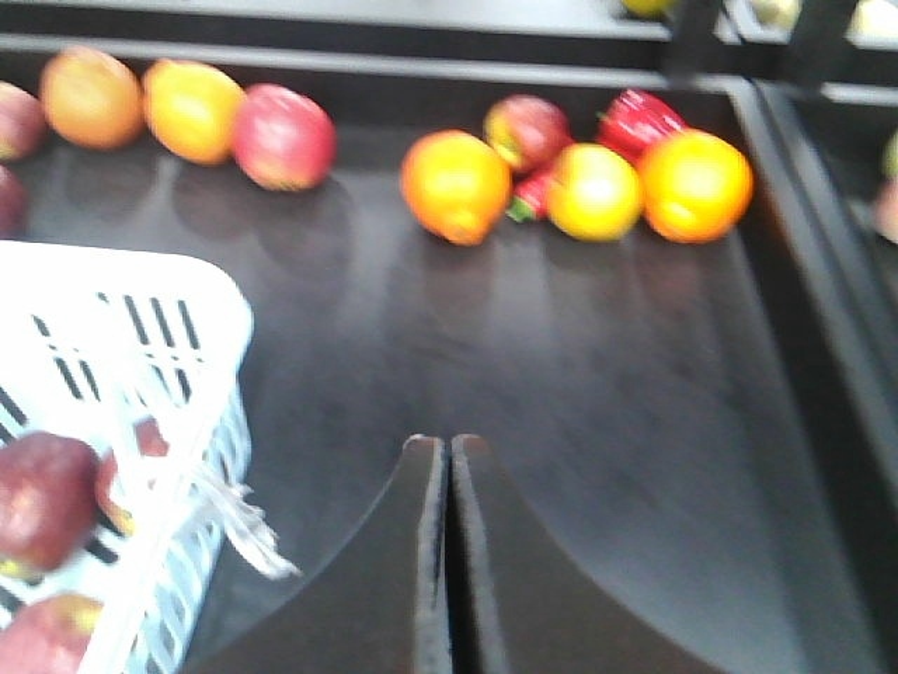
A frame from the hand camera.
1. Would the round red apple at (285, 136) make it through a 180 mm-wide passage? Write 1 for yes and 0 for no.
1
2. So how far away from us is the basket in this picture?
418 mm
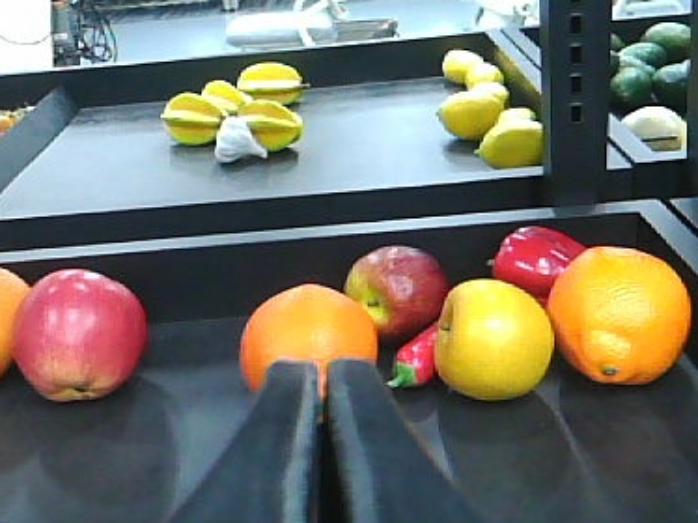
3. Would the orange at (618, 305) make it through a 39 mm-wide passage? Write 1 for yes and 0 for no.
0
4. So how far away from us is the orange at (618, 305) in this picture?
616 mm
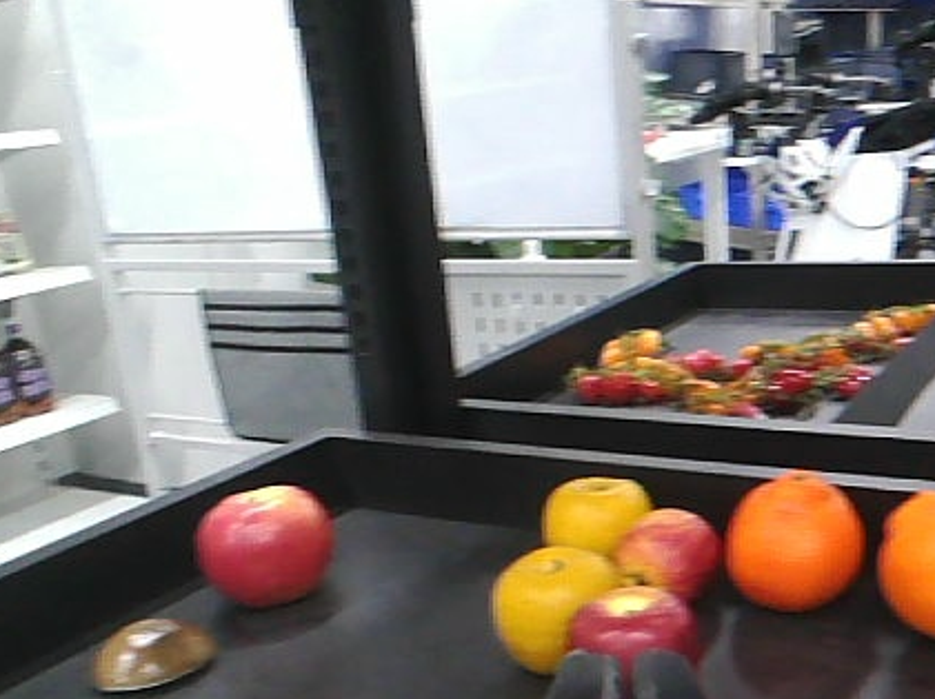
5. So how far away from us is the orange at (796, 529) in this picture?
720 mm
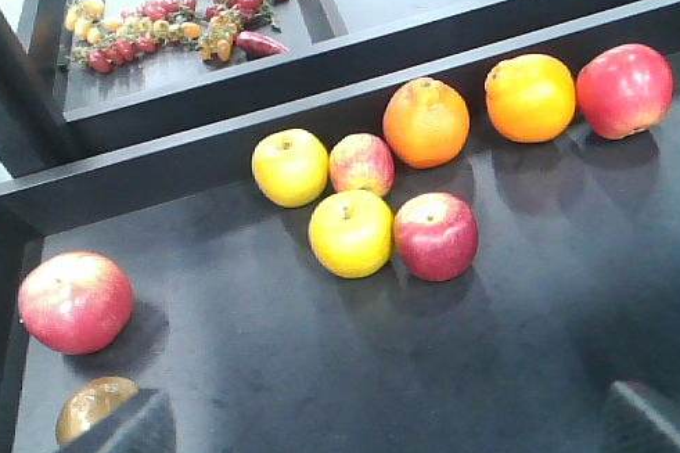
6. So how far away from us is the round red apple at (75, 299) in this picture?
600 mm
